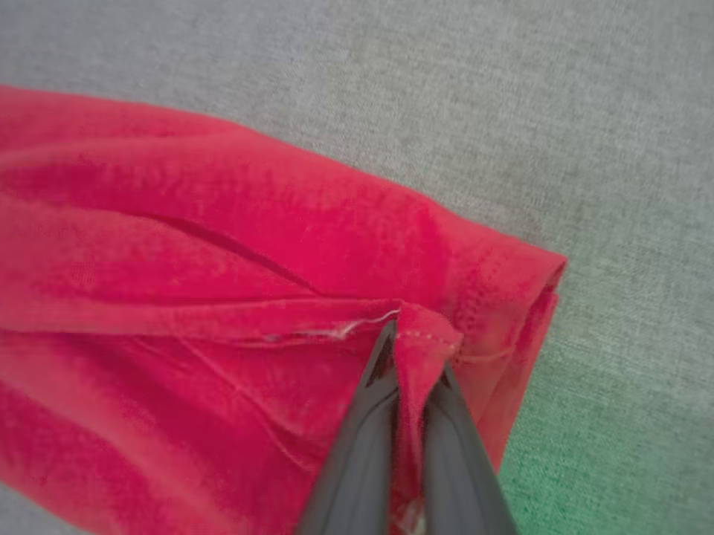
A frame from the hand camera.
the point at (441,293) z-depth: 10 centimetres.
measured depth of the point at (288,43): 14 centimetres.
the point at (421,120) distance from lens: 12 centimetres.
